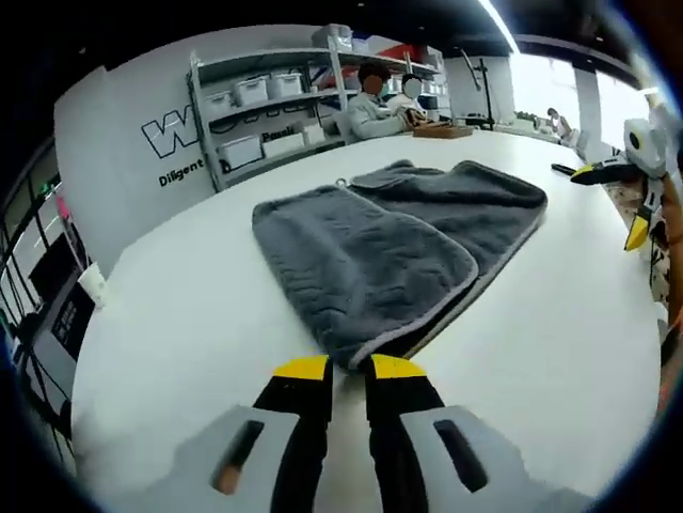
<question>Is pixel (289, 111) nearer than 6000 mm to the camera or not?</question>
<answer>Yes</answer>
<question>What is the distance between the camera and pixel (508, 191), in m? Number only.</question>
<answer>0.278</answer>
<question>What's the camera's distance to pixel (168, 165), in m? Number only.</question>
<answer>1.667</answer>
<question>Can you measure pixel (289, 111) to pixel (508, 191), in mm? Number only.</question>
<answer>2879</answer>
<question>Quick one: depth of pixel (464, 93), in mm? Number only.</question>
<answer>4018</answer>
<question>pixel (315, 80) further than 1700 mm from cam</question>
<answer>Yes</answer>
